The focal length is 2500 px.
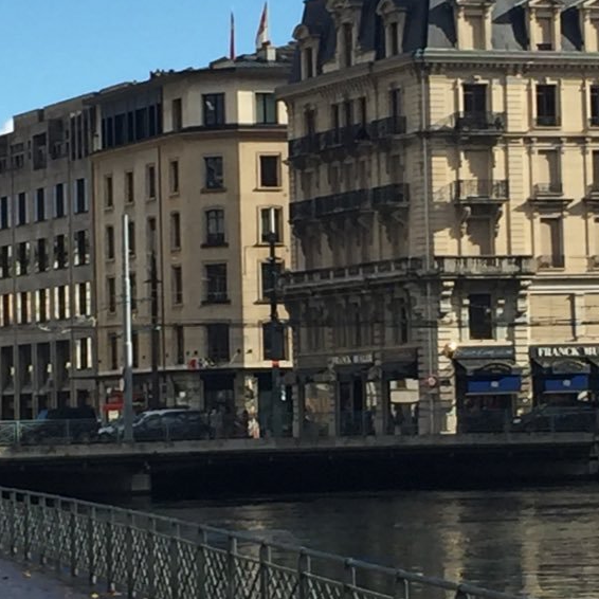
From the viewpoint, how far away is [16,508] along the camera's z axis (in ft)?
140

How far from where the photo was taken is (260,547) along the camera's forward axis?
81.5 ft

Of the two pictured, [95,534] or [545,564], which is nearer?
[95,534]

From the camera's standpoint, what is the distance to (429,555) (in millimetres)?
60678

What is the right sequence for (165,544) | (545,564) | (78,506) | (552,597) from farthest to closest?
(545,564), (552,597), (78,506), (165,544)

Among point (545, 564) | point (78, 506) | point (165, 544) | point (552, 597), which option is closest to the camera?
point (165, 544)

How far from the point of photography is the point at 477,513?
3124 inches

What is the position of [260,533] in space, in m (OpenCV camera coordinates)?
(-1.08, 6.52, 69.77)

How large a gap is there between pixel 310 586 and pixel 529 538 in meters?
43.5

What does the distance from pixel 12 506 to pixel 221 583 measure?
53.5ft

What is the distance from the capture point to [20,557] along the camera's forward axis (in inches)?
1643

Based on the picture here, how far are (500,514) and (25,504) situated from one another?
126 feet

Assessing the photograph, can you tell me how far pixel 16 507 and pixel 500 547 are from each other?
22.5 meters

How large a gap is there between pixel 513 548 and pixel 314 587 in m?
39.2

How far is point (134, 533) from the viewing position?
32.5 meters

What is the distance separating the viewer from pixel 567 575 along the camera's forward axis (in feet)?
174

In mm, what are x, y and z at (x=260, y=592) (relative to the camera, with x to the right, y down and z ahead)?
(-384, 2902, 24871)

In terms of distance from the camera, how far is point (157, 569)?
31.0 meters

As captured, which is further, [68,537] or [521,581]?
[521,581]

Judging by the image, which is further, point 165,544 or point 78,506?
point 78,506

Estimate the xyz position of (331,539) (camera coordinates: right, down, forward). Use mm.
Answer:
(863, 6426, 67239)

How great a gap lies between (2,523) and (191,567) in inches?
625

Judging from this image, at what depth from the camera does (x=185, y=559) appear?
29061 mm
